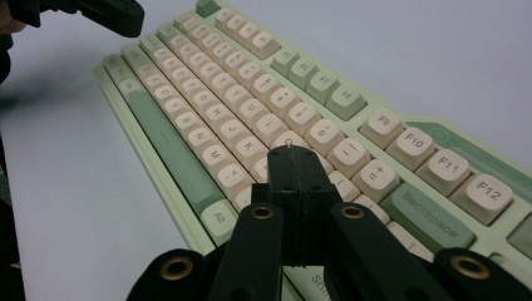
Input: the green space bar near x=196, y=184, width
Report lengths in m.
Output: 0.017 metres.
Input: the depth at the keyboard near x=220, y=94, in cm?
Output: 19.5 centimetres.
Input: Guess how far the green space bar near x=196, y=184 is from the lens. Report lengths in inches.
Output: 6.0 inches.
